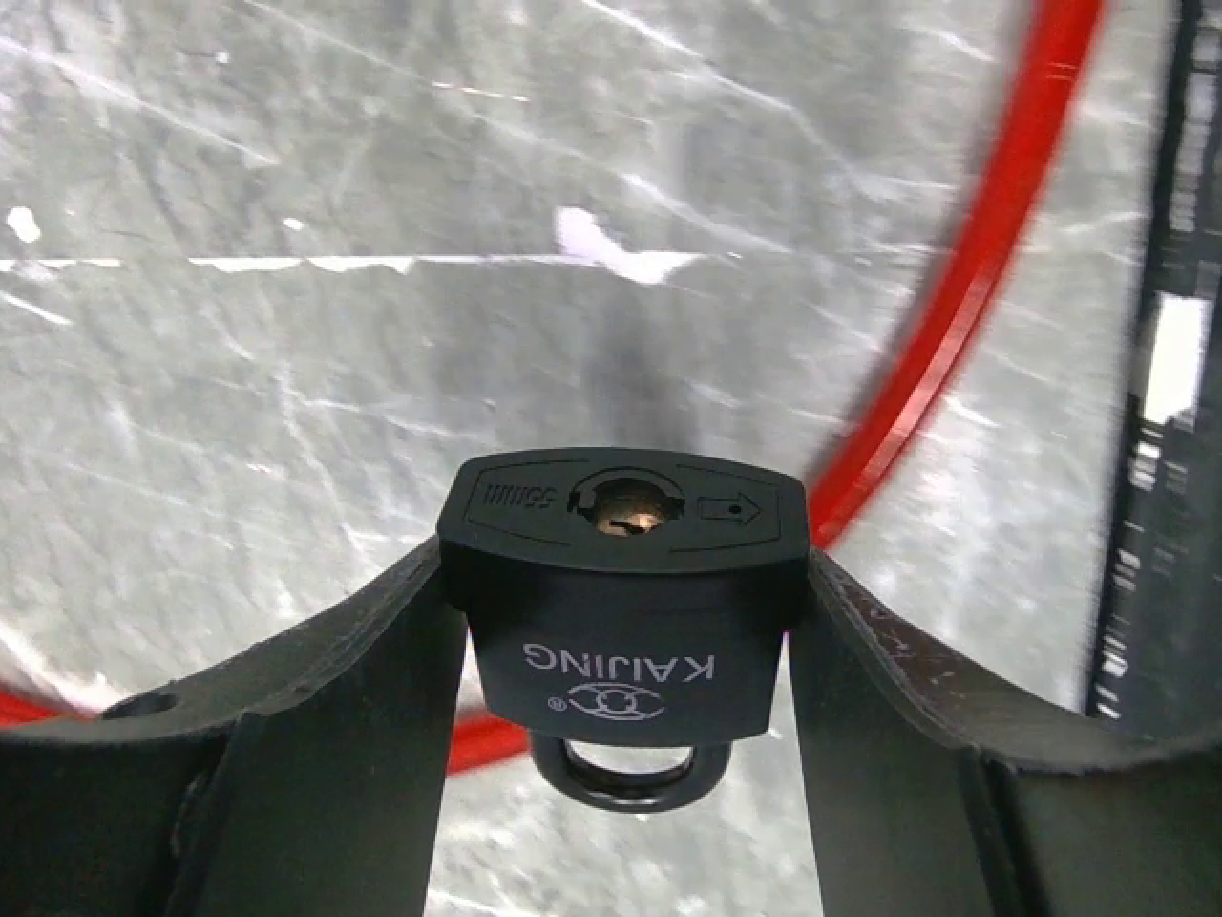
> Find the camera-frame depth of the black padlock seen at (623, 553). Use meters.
around 0.117m
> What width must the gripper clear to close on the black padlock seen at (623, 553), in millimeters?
around 49mm
